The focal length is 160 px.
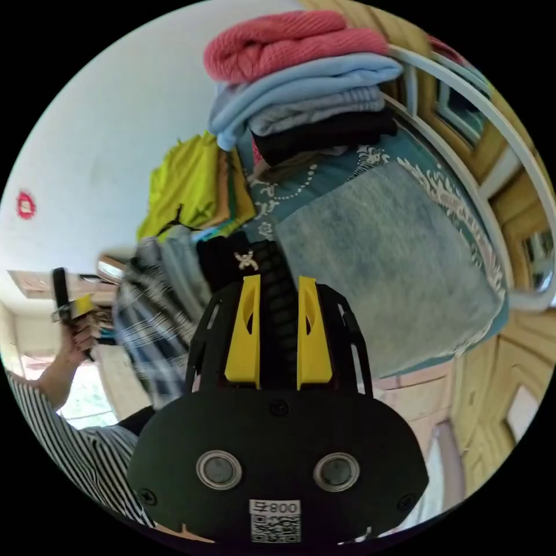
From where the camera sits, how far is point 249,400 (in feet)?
0.151

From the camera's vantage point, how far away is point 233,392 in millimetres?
48

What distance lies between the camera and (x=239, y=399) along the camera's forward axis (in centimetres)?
4.6

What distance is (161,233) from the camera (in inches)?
7.71

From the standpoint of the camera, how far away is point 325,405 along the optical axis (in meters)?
0.045

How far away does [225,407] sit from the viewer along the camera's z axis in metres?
0.043

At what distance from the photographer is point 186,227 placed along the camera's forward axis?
0.210 m

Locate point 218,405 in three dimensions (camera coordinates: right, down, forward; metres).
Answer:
(-0.020, 0.042, 0.044)

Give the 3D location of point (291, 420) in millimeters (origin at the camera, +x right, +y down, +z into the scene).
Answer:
(4, 44, 41)

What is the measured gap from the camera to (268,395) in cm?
4.8

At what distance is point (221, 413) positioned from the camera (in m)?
0.042
